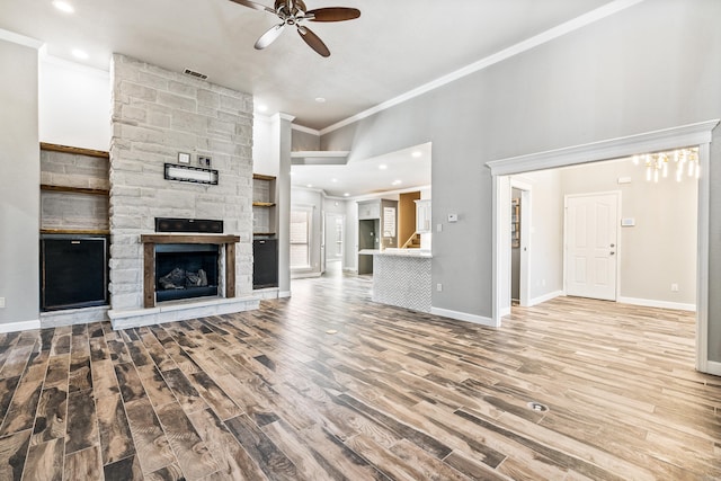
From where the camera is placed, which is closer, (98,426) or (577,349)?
(98,426)

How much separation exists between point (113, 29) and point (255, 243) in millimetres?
3539

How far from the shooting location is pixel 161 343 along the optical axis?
3682 millimetres

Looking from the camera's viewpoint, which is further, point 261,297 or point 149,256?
point 261,297

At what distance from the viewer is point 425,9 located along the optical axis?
11.4 ft

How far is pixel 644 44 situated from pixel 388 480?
4426mm

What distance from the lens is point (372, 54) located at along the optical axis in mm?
4336

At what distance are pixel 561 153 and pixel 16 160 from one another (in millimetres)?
6538

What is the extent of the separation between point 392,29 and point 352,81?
138 cm

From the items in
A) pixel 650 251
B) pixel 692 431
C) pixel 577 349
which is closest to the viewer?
pixel 692 431

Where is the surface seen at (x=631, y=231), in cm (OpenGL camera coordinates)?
(507, 17, -612)

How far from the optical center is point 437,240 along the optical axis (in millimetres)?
5043

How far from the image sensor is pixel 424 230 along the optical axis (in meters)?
8.93

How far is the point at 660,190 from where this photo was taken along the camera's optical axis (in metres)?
5.80

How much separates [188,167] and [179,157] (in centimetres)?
18

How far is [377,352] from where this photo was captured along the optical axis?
338 cm

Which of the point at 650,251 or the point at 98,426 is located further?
the point at 650,251

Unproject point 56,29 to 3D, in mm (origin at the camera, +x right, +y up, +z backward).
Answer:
(-3616, 2509, -3893)

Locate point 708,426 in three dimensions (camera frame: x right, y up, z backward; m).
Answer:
(2.22, -1.19, -2.09)

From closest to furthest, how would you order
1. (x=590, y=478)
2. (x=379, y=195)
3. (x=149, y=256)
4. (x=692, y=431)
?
(x=590, y=478) < (x=692, y=431) < (x=149, y=256) < (x=379, y=195)

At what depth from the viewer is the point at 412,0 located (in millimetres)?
3348

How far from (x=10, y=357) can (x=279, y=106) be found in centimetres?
509

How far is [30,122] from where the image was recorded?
410 cm
